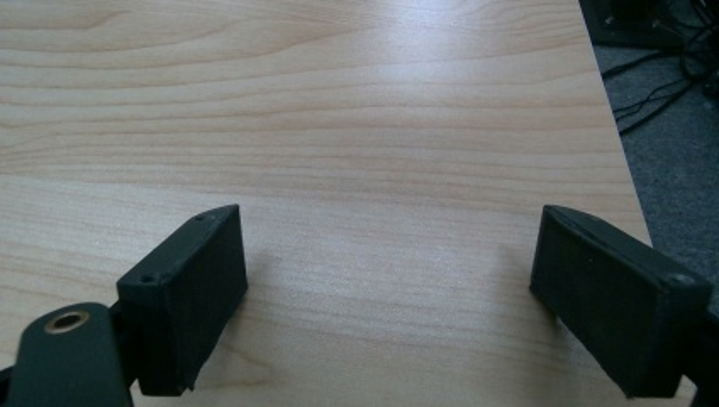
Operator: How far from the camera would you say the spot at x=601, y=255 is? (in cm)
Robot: 6.7 cm
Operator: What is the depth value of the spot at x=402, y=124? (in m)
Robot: 0.128 m
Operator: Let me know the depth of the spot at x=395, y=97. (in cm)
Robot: 13.4 cm
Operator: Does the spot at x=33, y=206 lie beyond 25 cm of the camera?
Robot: no
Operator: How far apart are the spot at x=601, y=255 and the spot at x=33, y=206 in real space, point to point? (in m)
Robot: 0.153 m
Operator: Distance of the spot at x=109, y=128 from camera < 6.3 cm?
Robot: no
